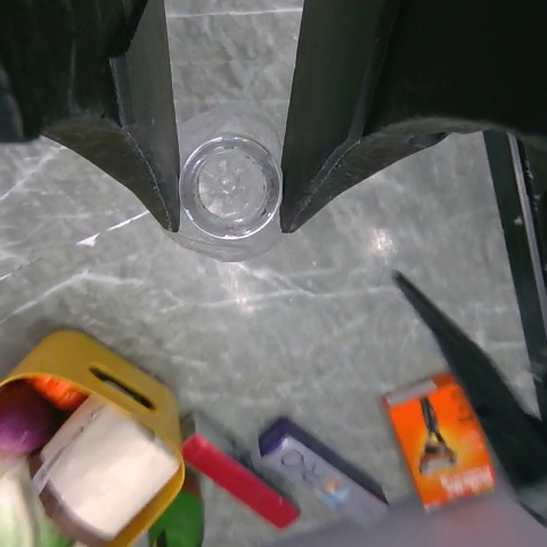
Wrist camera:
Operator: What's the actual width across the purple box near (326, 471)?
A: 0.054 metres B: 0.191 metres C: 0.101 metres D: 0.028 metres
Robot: A
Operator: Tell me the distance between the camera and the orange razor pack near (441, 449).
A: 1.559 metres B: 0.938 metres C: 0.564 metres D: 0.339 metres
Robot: C
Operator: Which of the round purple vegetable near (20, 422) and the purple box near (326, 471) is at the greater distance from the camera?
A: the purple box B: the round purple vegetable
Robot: A
